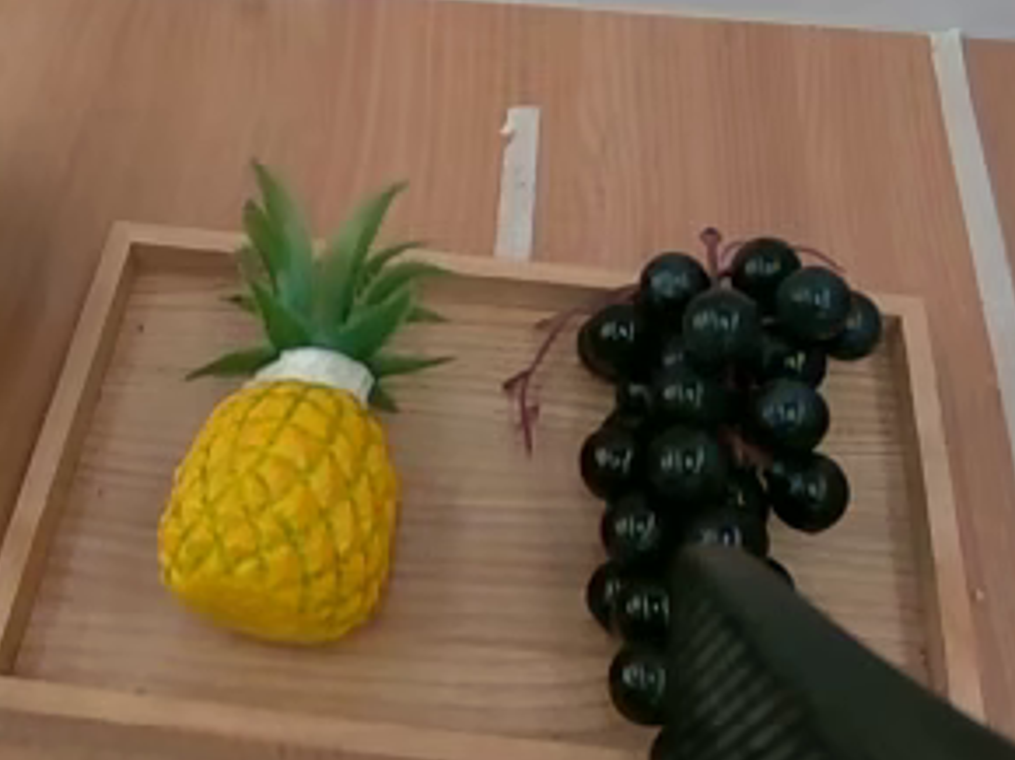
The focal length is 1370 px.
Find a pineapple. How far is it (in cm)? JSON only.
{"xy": [278, 527], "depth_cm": 33.3}
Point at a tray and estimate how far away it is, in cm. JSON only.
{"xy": [474, 691], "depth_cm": 36.4}
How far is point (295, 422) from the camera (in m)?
0.351
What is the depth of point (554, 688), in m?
0.365
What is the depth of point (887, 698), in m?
0.085
